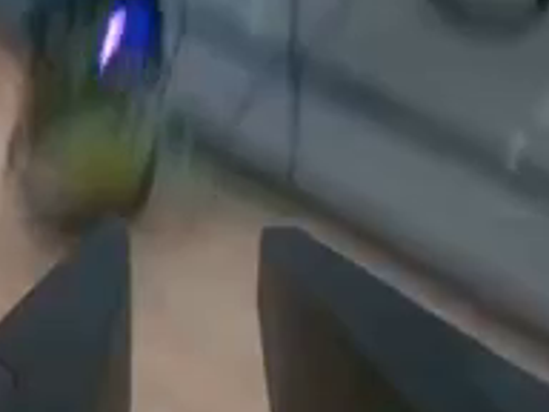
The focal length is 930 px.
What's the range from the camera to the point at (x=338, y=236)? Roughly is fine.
0.6 m
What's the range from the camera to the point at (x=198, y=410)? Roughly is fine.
0.5 m
